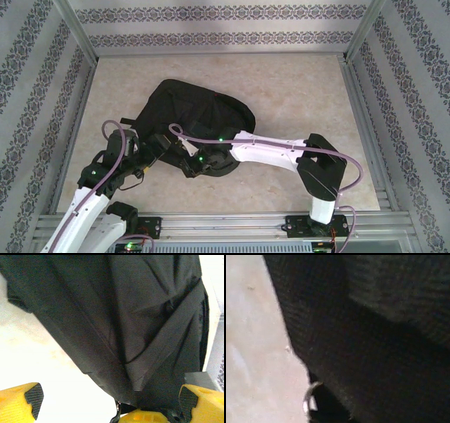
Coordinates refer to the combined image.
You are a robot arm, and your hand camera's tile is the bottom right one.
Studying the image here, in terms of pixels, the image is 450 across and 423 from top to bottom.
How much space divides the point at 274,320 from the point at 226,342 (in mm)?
41

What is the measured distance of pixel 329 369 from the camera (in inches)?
2.69

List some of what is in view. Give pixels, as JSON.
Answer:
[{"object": "small metal ring", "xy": [309, 396]}]

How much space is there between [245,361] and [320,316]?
156 mm

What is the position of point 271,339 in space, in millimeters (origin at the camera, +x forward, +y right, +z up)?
(204, -40, 0)

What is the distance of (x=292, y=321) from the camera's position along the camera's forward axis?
0.241ft

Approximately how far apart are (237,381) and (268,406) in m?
0.028

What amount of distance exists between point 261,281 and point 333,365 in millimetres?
152

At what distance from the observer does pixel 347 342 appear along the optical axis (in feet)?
0.217

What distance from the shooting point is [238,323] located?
0.215 m

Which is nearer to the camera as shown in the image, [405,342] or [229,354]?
[405,342]

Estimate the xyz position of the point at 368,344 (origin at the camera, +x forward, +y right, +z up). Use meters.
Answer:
(0.064, 0.006, -0.001)

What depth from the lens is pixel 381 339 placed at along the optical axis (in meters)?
0.062

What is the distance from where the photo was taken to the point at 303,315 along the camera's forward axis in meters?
0.071

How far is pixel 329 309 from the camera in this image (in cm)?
6.8

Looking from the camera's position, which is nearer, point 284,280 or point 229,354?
point 284,280

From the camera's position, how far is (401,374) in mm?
62
